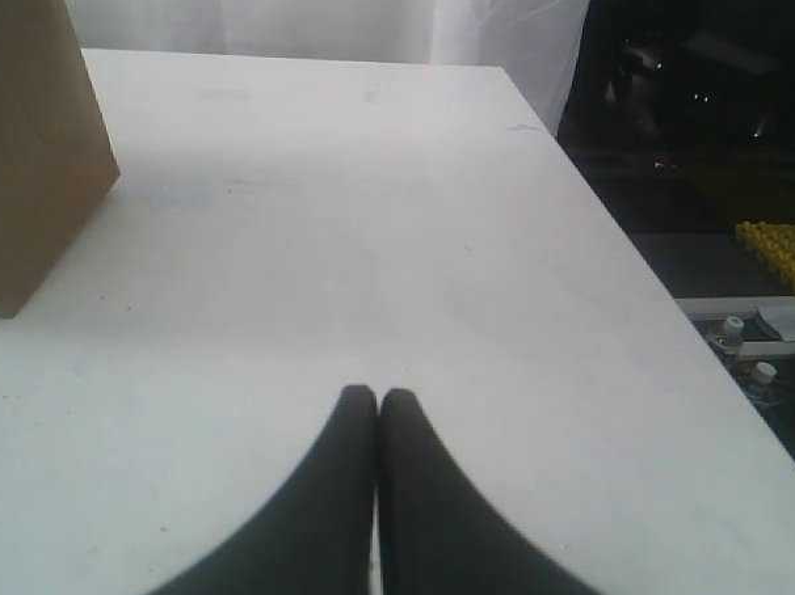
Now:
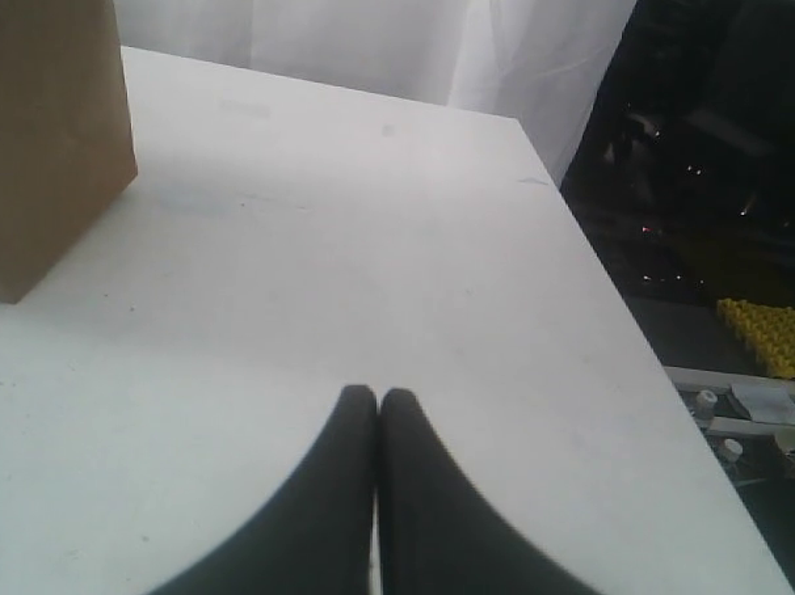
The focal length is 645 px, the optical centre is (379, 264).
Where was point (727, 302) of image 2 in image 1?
[745, 225]
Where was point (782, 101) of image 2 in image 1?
[781, 13]
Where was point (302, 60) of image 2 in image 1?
[277, 38]
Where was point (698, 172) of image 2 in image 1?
[705, 99]
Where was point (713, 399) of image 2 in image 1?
[739, 324]
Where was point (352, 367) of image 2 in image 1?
[354, 338]
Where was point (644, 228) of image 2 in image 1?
[657, 164]
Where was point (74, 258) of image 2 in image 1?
[66, 266]
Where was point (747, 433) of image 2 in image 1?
[778, 353]
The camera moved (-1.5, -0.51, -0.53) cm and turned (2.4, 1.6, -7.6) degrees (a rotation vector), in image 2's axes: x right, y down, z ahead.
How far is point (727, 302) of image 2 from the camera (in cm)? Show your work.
Match in image 1: (745, 225)
Lens distortion: small
Without the rotation = (745, 225) rotated by (-2.4, -1.6, 7.6) degrees = (722, 299)
Shift in x = 722 - 727 = -5 px, too small to triangulate
Estimated depth ≈ 171.8 cm
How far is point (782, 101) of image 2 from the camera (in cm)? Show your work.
Match in image 1: (781, 13)
Lens distortion: small
Without the rotation = (781, 13) rotated by (-2.4, -1.6, 7.6) degrees = (778, 100)
Shift in x = 778 - 782 = -4 px, too small to triangulate
Estimated depth ≈ 232.4 cm
